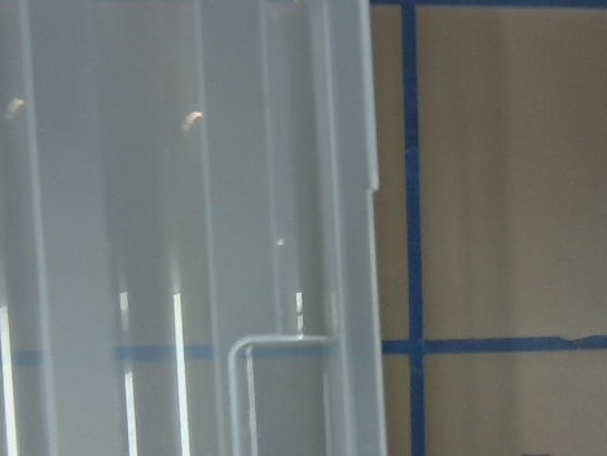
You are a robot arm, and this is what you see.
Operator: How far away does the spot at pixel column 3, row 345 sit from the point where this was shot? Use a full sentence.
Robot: The spot at pixel column 3, row 345 sits 392 millimeters from the camera.
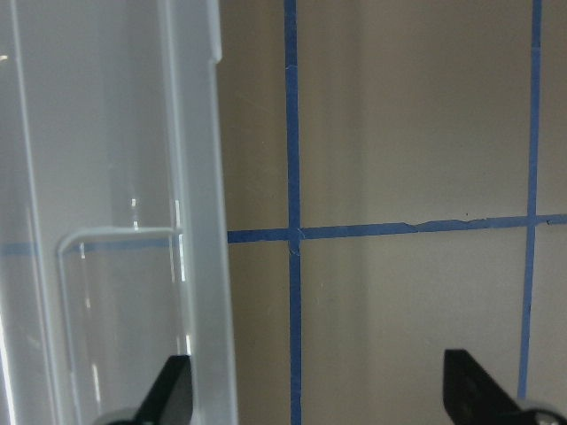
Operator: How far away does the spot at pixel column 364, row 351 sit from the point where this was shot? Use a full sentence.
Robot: The spot at pixel column 364, row 351 sits 377 millimeters from the camera.
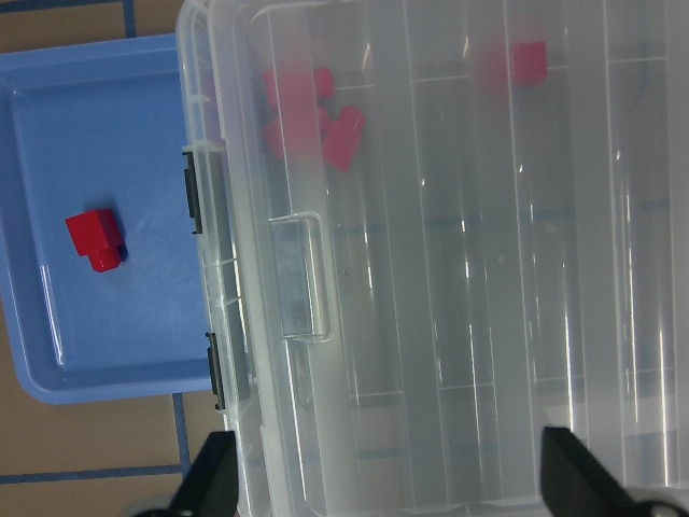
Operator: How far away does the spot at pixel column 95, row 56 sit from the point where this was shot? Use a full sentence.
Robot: The spot at pixel column 95, row 56 sits 444 millimeters from the camera.
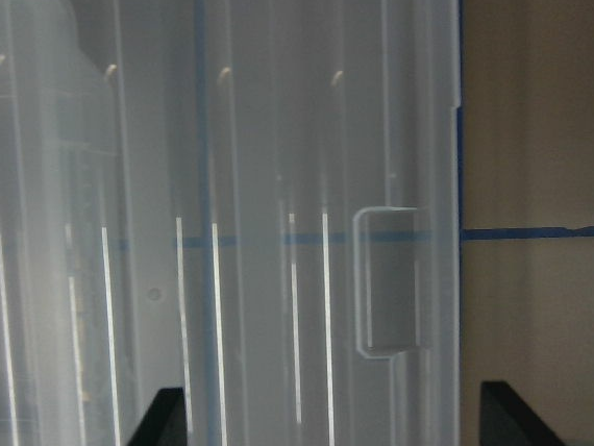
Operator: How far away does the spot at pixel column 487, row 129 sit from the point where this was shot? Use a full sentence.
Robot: The spot at pixel column 487, row 129 sits 455 millimeters from the camera.
